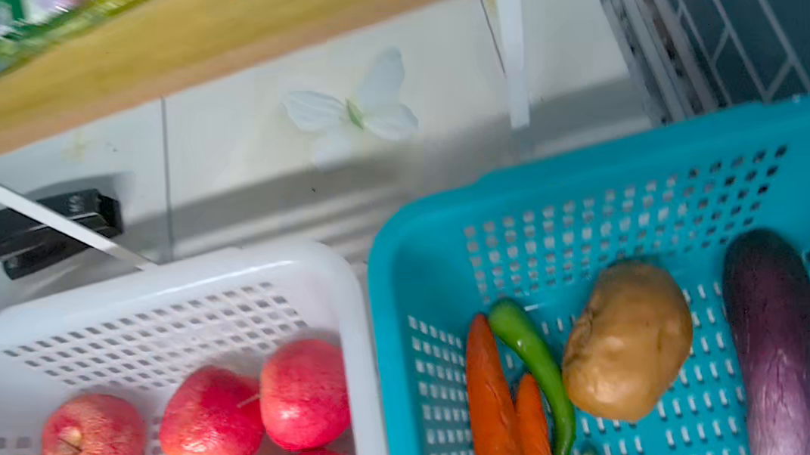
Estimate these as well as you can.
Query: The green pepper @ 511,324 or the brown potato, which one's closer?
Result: the brown potato
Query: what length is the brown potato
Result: ~3.4 inches
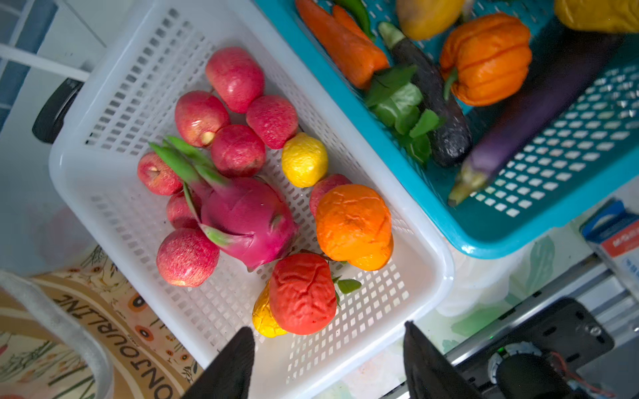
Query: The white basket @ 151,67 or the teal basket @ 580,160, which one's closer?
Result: the teal basket
